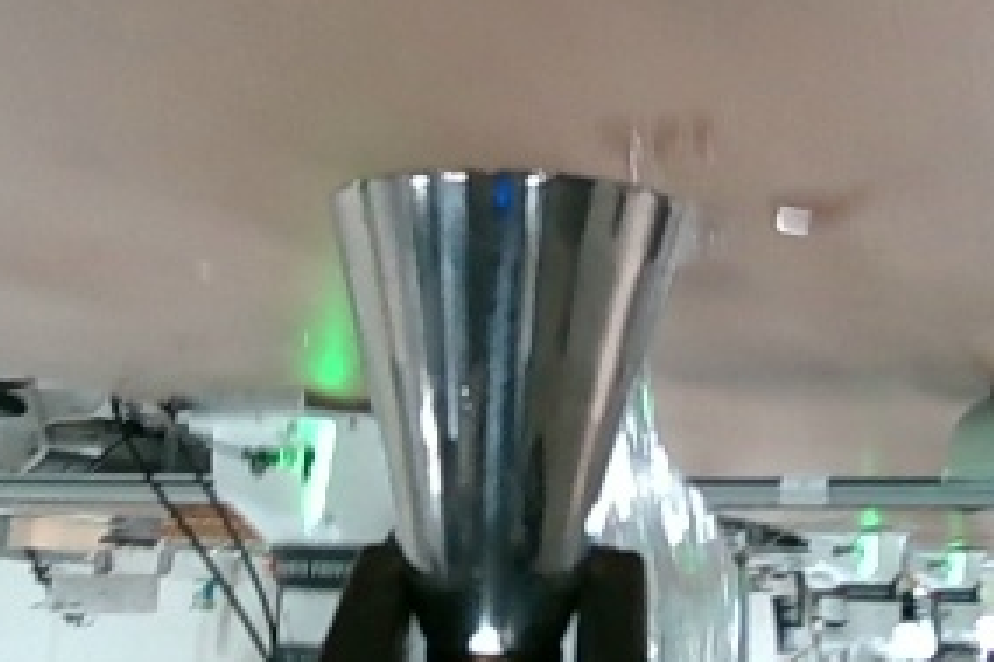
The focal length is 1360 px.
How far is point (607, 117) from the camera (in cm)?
41.4
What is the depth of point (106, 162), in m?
0.475
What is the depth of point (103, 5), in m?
0.340
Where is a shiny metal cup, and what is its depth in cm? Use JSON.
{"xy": [505, 288], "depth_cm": 13.4}
